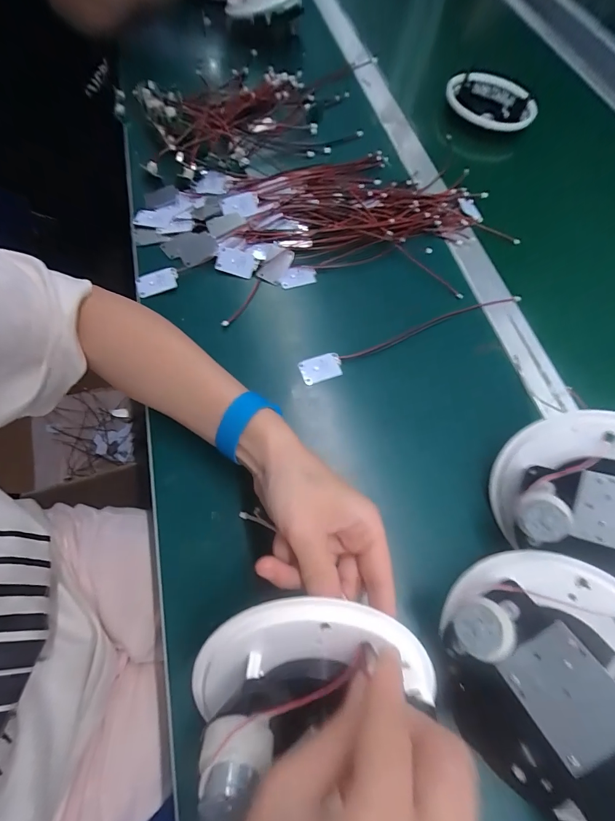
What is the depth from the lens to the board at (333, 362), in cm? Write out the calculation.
Opposite edges: (300, 373), (518, 302)
Actual size across the line of sight ≈ 22.8 cm
Size in the image = √((518 - 300)² + (373 - 302)²) = 229 px
Focal length ≈ 350 px
Distance from the camera = focal length × actual size / size in the image = 350 × 22.8 / 229 = 34.8 cm
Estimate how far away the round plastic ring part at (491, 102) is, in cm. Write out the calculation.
Opposite edges: (447, 82), (534, 120)
Actual size across the line of sight ≈ 14.1 cm
Size in the image = √((534 - 447)² + (120 - 82)²) = 95 px
Distance from the camera = focal length × actual size / size in the image = 350 × 14.1 / 95 = 51.9 cm
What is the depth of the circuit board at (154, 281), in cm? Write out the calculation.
Opposite edges: (136, 289), (178, 275)
Actual size across the line of sight ≈ 4.4 cm
Size in the image = √((178 - 136)² + (289 - 275)²) = 44 px
Distance from the camera = focal length × actual size / size in the image = 350 × 4.4 / 44 = 35.0 cm
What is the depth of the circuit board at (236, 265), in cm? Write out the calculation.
Opposite edges: (216, 256), (257, 267)
Actual size across the line of sight ≈ 4.4 cm
Size in the image = √((257 - 216)² + (267 - 256)²) = 42 px
Distance from the camera = focal length × actual size / size in the image = 350 × 4.4 / 42 = 36.7 cm
